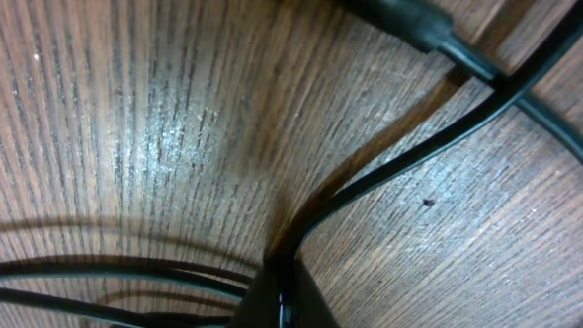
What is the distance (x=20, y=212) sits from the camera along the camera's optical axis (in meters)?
0.082

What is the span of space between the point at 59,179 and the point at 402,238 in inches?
3.36

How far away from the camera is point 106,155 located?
69 millimetres

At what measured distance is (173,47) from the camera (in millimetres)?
54

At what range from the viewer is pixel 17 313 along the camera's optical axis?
116 millimetres

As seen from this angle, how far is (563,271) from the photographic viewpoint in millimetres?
90

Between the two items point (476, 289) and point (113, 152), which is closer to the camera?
point (113, 152)

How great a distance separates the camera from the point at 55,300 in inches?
4.15

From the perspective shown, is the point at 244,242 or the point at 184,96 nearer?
the point at 184,96

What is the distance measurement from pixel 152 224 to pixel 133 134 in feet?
0.093

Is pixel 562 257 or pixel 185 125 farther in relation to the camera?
pixel 562 257

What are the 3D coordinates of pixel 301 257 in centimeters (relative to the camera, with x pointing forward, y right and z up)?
(9.0, 0.3, -2.6)

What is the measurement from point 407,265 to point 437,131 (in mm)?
45

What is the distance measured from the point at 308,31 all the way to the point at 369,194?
39mm

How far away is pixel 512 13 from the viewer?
0.161ft

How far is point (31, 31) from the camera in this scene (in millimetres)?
52

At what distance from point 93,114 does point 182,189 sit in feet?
0.079

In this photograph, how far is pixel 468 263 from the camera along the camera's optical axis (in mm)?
89

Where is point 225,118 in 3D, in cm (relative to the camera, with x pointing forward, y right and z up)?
(6.2, -1.3, 0.9)

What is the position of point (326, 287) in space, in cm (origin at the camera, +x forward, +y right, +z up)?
(9.9, 1.1, -3.8)
